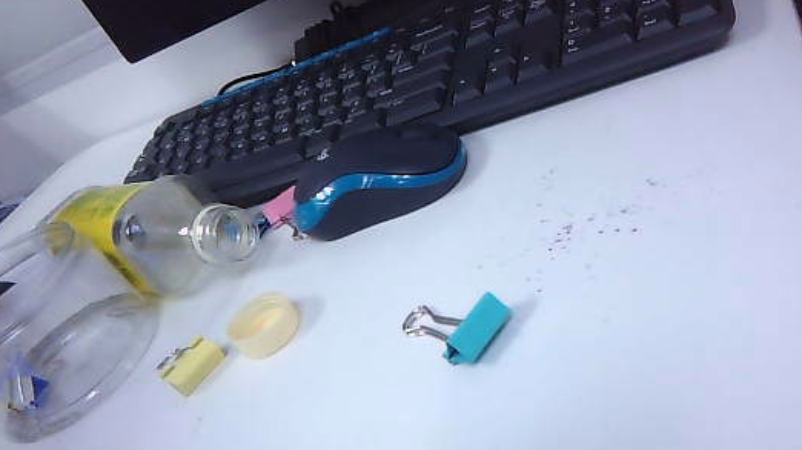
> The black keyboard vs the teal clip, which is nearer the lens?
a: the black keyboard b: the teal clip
b: the teal clip
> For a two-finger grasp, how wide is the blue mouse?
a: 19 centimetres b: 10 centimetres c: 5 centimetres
c: 5 centimetres
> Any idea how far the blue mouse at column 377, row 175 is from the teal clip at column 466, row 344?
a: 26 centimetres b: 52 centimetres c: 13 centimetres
c: 13 centimetres
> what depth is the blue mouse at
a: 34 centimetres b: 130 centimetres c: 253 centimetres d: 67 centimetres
a: 34 centimetres
